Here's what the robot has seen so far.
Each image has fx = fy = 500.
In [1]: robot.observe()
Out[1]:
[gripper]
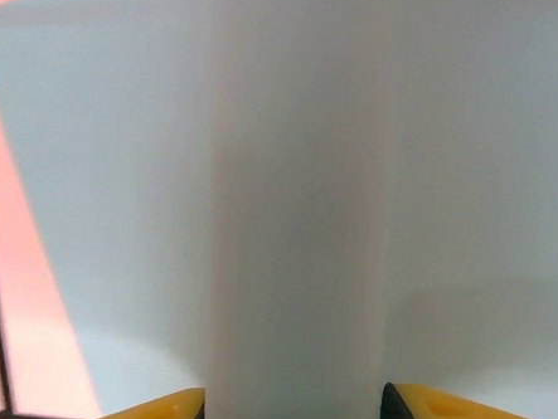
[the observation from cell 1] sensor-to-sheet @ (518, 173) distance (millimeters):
96
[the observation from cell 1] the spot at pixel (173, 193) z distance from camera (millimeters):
110
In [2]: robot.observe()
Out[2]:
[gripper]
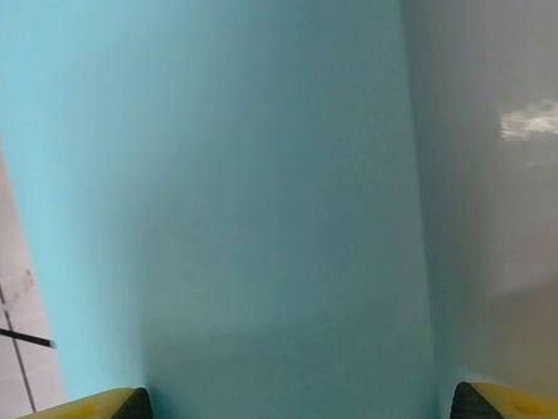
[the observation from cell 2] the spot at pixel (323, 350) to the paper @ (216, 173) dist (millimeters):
40
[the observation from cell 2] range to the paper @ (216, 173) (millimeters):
94
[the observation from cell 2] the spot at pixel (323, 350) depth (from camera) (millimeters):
97
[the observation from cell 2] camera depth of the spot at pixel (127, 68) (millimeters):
97
